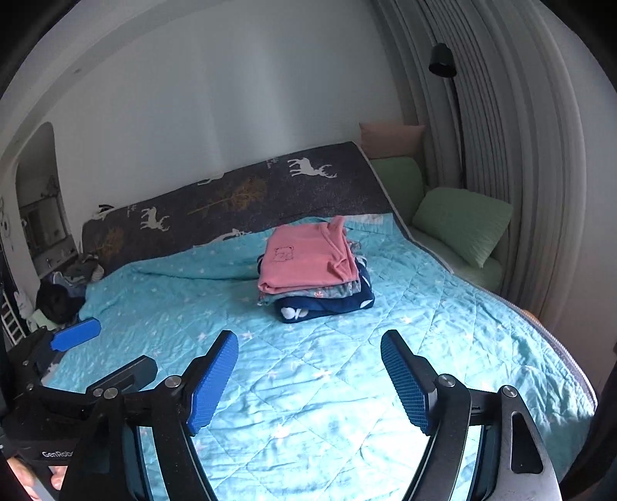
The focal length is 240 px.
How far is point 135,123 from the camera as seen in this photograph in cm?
104.7

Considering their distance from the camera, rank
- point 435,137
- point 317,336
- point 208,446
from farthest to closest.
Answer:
1. point 435,137
2. point 317,336
3. point 208,446

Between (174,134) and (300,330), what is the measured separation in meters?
1.48

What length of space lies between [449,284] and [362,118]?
124.2 centimetres

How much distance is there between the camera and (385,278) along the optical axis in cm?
64.4

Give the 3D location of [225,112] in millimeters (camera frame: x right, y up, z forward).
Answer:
(-528, 981, 1166)

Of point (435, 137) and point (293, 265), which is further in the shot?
point (435, 137)

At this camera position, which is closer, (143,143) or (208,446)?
(208,446)

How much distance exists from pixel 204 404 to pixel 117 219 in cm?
161.4

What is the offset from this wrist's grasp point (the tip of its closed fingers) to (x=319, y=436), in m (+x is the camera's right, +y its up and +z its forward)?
(0.011, -0.167, 0.110)

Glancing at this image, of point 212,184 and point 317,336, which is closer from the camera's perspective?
point 317,336

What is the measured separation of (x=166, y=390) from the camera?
0.07 m

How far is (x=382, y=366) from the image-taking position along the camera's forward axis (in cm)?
33.6

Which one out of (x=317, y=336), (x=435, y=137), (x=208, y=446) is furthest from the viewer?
(x=435, y=137)

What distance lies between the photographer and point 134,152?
3.676 feet

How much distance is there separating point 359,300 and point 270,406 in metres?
0.26

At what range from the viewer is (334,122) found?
50.36 inches

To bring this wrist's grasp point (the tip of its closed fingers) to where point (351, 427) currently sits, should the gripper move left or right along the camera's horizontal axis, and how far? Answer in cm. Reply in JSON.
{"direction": "right", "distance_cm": 5.1}

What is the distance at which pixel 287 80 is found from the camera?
45.11 inches

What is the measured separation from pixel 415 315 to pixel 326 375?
0.24 m

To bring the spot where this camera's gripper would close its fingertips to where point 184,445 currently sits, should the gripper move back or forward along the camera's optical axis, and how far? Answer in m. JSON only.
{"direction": "back", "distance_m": 0.081}

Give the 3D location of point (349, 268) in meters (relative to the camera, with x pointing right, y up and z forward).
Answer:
(0.074, 0.004, 0.441)

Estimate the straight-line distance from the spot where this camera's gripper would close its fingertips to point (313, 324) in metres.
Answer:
0.34

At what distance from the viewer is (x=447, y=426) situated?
0.172 feet

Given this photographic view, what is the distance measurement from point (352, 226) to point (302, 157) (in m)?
0.56

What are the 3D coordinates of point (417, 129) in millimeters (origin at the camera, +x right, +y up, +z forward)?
(639, 840, 1126)

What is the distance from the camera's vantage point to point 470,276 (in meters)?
0.73
